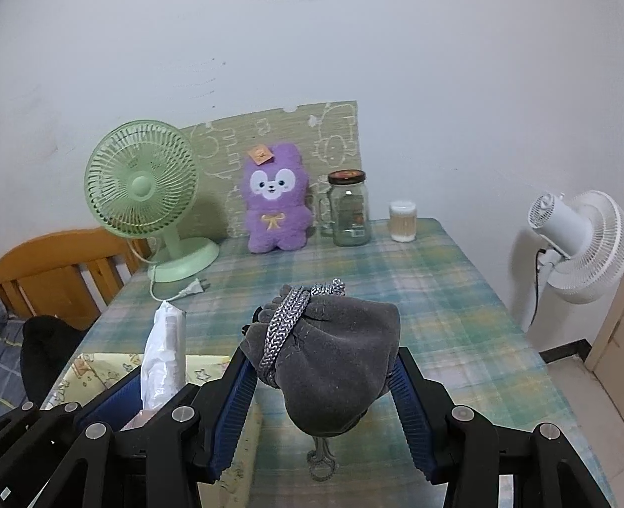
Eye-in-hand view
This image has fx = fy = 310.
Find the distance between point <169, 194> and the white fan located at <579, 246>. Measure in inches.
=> 33.7 inches
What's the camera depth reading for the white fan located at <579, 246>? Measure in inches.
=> 19.7 inches
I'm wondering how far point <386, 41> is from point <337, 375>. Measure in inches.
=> 26.2 inches
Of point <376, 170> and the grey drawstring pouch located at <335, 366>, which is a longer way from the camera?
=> point <376, 170>
